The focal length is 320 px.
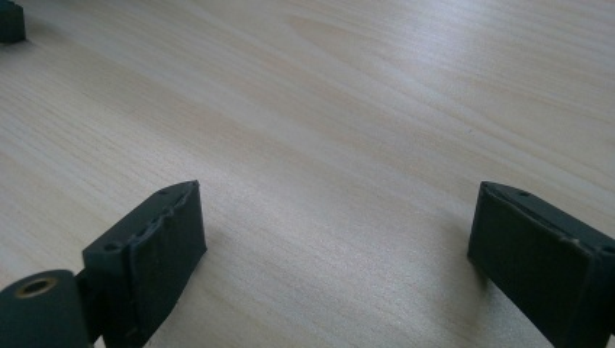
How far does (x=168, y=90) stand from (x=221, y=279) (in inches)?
3.31

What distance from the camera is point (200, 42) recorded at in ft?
0.49

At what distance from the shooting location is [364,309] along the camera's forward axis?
0.306 feet

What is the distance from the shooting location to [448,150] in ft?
0.40

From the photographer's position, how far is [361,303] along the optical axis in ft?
0.31

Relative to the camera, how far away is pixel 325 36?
15.0cm

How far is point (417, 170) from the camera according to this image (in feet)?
0.38

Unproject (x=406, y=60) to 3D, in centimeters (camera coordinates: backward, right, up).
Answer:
(-14.3, 4.5, 5.2)

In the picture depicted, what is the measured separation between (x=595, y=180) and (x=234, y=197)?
13.1 centimetres

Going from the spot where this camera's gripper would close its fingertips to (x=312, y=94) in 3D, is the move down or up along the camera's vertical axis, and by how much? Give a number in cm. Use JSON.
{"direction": "up", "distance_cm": 4.0}

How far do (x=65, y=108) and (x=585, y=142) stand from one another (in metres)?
0.21

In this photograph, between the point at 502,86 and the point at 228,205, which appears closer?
the point at 228,205

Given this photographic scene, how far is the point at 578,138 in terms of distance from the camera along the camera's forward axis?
0.404ft

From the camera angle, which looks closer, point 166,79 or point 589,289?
point 589,289

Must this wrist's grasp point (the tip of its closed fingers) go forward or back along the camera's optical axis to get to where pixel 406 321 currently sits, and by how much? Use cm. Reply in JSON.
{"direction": "back", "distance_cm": 2.0}

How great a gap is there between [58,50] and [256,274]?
5.63 inches

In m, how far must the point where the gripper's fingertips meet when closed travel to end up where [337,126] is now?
0.03

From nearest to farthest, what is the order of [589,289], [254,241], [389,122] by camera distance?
[589,289] → [254,241] → [389,122]

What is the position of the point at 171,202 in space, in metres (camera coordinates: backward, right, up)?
(-0.072, -0.031, -0.007)

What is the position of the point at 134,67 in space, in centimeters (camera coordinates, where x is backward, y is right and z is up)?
(-14.1, -7.8, 4.8)

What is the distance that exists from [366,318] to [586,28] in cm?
17.6

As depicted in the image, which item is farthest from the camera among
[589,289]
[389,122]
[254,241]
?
[389,122]

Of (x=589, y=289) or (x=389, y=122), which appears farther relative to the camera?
(x=389, y=122)

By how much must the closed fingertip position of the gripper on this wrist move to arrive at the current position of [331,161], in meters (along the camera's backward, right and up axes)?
(-0.005, 0.000, 0.011)

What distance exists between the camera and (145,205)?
0.07m

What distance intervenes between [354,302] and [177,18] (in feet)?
0.51

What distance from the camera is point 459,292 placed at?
9.6 cm
